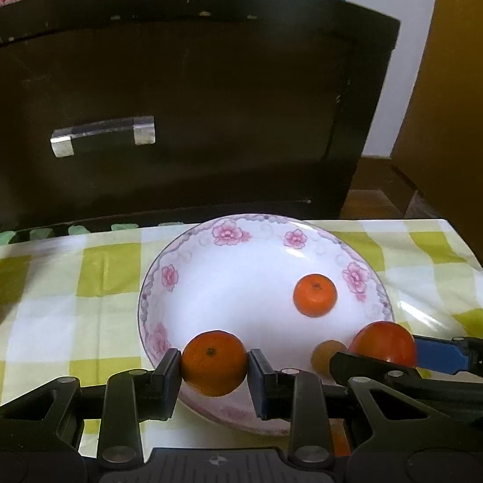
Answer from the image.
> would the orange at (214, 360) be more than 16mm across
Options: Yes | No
Yes
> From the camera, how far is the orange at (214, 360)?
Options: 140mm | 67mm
140mm
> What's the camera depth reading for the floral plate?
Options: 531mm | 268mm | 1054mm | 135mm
268mm
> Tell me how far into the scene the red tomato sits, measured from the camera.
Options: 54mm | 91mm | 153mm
153mm
